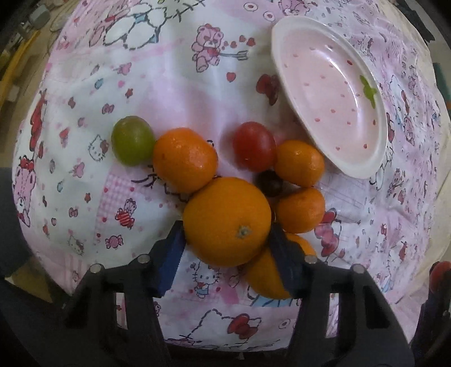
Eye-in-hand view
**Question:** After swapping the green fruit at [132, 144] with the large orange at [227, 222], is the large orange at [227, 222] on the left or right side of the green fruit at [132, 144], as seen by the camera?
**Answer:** Left.

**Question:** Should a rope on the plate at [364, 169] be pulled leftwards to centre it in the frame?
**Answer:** Yes.

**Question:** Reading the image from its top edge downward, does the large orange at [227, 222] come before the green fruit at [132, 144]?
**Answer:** No.

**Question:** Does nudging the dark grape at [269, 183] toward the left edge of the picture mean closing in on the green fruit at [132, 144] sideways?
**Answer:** Yes.

